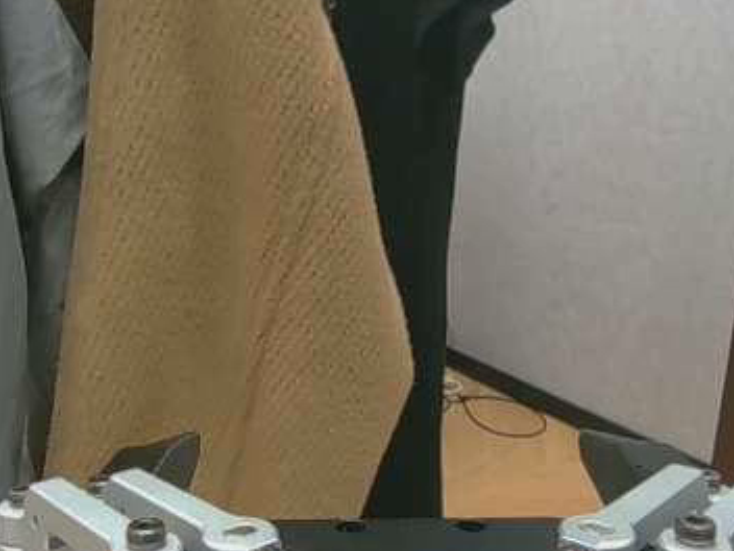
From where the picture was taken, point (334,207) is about 33 centimetres away.
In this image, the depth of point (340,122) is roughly 32 centimetres.
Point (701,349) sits 179 centimetres from the camera.
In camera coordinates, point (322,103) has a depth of 32 centimetres.
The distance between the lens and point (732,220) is 167 centimetres.
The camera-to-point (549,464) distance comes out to 194 centimetres.
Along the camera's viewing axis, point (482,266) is 224 centimetres out.
